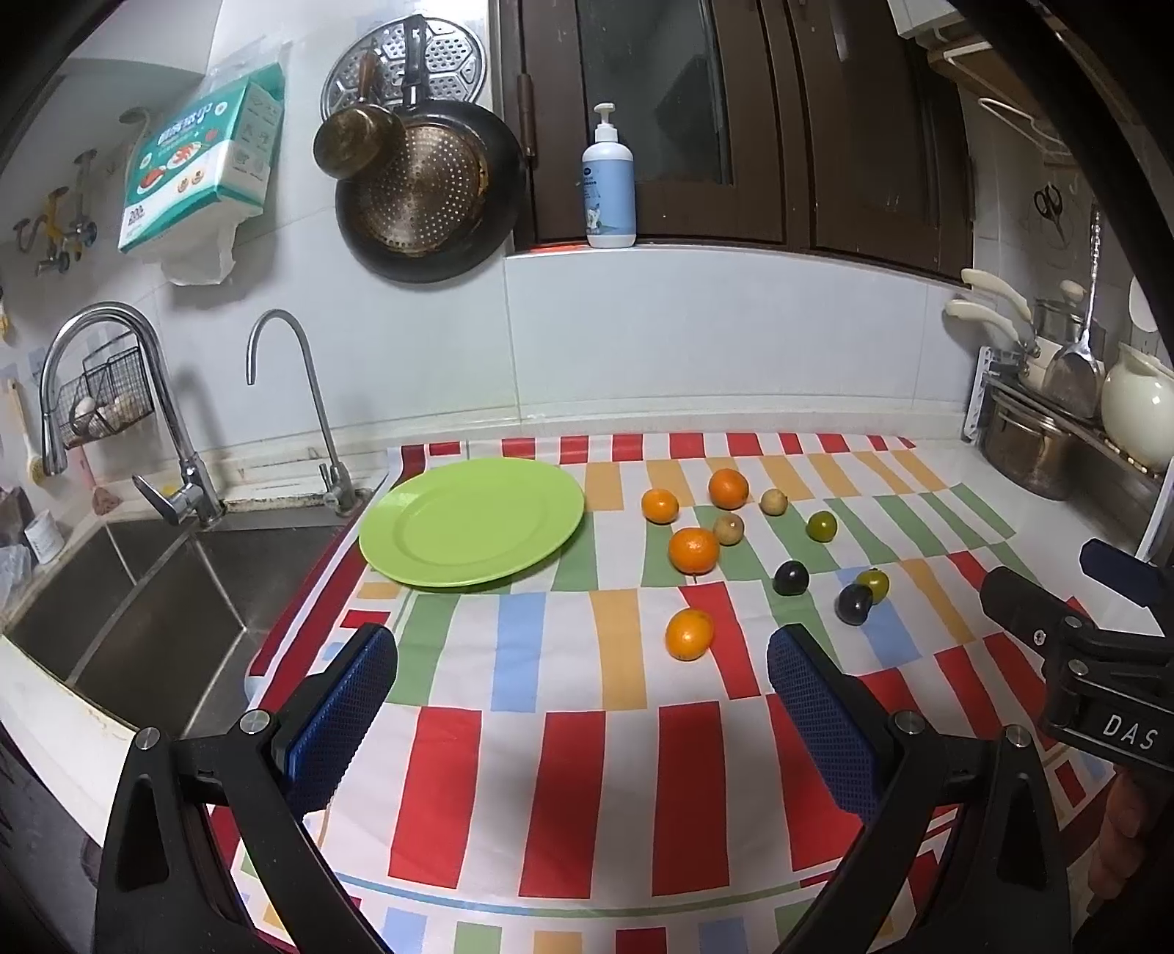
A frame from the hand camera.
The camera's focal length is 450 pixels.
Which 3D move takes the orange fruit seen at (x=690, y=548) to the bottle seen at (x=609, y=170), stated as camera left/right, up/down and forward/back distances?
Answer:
Left: 2.1 inches, then up: 16.0 inches, then forward: 2.9 inches.
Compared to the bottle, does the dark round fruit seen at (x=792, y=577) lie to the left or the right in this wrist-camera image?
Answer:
Right.
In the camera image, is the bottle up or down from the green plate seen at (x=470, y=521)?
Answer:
Up.
